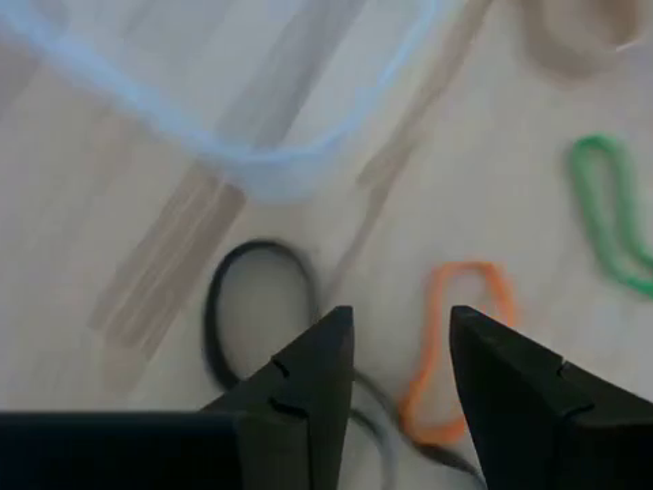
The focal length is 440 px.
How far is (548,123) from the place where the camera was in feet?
0.575

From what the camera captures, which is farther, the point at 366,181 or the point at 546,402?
the point at 366,181

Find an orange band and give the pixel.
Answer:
(434, 327)

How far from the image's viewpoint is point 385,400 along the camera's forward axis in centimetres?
15.8

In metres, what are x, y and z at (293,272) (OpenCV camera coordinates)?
(-0.012, 0.010, 0.162)

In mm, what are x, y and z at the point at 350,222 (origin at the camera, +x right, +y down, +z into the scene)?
(9, -8, 165)

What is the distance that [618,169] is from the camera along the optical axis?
0.174 m

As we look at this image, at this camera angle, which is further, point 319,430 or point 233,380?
point 233,380

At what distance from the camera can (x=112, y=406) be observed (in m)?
0.153

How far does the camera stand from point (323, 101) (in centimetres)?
17.1

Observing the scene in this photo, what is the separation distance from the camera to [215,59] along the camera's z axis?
0.171 metres

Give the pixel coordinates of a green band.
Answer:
[621,223]

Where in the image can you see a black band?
(253, 306)

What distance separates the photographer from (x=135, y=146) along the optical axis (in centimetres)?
16.5

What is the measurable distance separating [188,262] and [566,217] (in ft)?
0.482

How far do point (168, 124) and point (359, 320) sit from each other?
0.101m

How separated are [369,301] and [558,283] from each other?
0.247ft

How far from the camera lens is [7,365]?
15.3 centimetres

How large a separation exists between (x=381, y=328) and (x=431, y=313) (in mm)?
20
